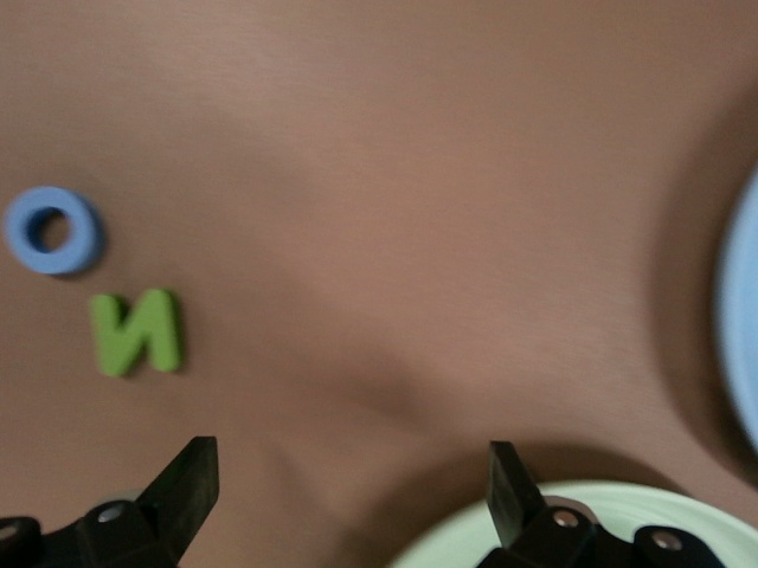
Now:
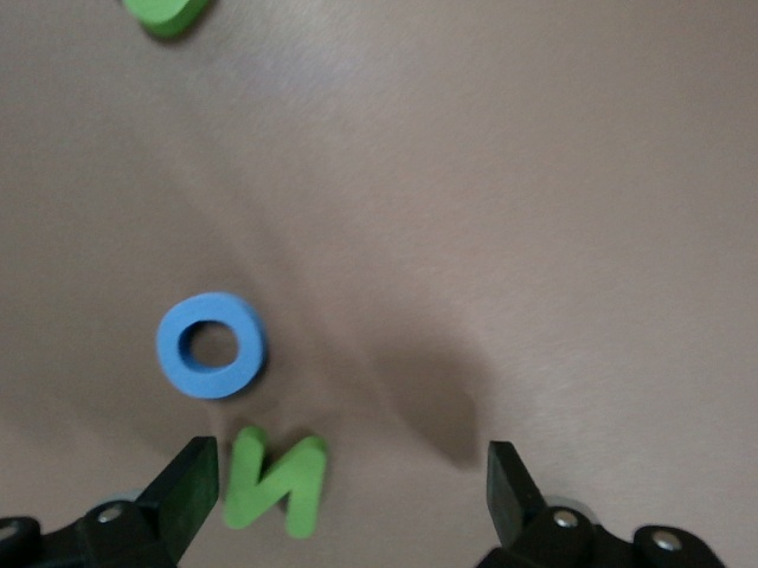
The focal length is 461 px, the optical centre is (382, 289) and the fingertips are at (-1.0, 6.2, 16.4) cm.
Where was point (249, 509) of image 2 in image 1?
[115, 356]
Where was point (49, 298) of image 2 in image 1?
out of view
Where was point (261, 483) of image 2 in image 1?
[122, 332]
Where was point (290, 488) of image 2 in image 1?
[146, 329]
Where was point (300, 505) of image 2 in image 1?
[159, 342]
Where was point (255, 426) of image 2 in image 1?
[109, 293]
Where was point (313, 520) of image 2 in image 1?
[174, 351]
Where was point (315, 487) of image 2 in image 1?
[169, 323]
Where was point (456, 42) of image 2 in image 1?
out of view
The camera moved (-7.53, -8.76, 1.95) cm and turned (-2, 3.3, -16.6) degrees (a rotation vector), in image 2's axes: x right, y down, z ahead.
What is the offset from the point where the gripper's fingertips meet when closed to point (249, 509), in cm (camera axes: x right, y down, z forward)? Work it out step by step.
Same point in image 1: (115, 356)
Lens distortion: small
Without the rotation = (115, 356) rotated by (2, -3.3, 16.6) degrees = (73, 256)
Parallax in y = 256 − 509 = -253 px
Pixels from centre = 256 − 289 = -33 px
Depth = (focal length × move down − pixels from centre × move ahead) ÷ parallax = (461 × (-8.76) − (-33) × 1.95) ÷ (-253) = (-4038.36 − (-64.35)) ÷ (-253) = -3974.01 ÷ (-253) = 15.7 cm
Right of the camera = (x − centre x) × depth ÷ focal length = (249 − 382) × 15.7 ÷ 461 = -4.5 cm
Down from the camera = (y − centre y) × depth ÷ focal length = (509 − 289) × 15.7 ÷ 461 = 7.5 cm
From the fingertips = (right, down, depth) − fingertips = (-4.5, 7.5, 15.7) − (-1.0, 6.2, 16.4) = (-3.5, 1.3, -0.7) cm
Would the fingertips close on that exact spot? maybe
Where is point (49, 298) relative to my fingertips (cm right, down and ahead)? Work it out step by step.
Same point in image 1: out of view, so can't triangulate
Depth by eye ≈ 14.8 cm
Right of the camera ≈ -10.9 cm
Down from the camera ≈ 0.3 cm
From the fingertips = (right, down, depth) − fingertips = (-10.9, 0.3, 14.8) − (-1.0, 6.2, 16.4) = (-9.9, -5.9, -1.6) cm
Would the fingertips close on that exact spot? no
